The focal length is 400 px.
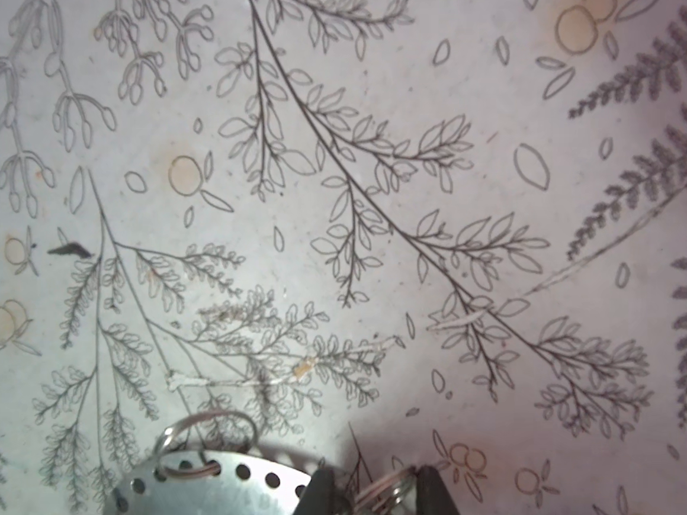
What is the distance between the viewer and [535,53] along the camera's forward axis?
0.270 feet

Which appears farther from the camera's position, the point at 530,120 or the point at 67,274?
the point at 67,274

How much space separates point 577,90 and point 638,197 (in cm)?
2.5

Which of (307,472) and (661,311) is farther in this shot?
(307,472)

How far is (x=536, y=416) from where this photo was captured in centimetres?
8.9

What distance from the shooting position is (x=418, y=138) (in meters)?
0.089

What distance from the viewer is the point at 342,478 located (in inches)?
4.00

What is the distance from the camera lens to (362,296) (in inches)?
3.78

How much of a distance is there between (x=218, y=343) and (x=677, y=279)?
0.108m

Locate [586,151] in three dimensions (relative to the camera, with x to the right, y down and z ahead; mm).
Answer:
(52, -21, 82)

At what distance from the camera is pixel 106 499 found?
11.9 cm

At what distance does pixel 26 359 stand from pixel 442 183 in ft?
0.405

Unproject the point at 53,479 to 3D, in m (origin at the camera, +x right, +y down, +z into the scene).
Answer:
(-0.084, 0.061, 0.122)

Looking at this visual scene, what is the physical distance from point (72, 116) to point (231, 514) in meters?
0.106

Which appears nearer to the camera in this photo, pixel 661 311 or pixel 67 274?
pixel 661 311

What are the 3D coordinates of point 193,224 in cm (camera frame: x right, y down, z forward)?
(-3.7, -0.8, 10.4)

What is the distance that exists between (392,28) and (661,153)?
2.47 inches

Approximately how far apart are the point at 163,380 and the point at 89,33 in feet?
0.277

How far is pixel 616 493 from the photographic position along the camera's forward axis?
0.284ft

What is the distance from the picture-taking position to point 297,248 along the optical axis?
9.9 centimetres

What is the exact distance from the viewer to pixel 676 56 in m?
0.076
